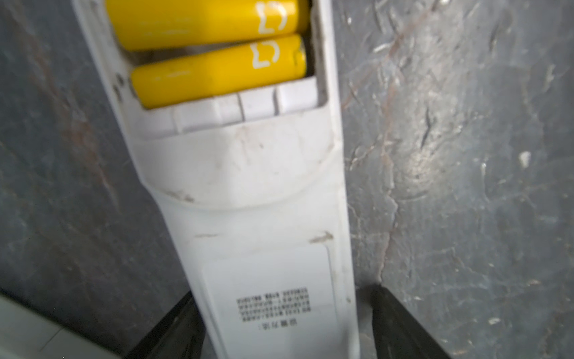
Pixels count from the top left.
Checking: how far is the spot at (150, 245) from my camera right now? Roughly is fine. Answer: 9 centimeters
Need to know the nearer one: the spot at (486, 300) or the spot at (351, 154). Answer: the spot at (351, 154)
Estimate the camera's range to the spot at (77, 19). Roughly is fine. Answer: 6 centimeters
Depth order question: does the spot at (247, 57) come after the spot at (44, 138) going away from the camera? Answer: no
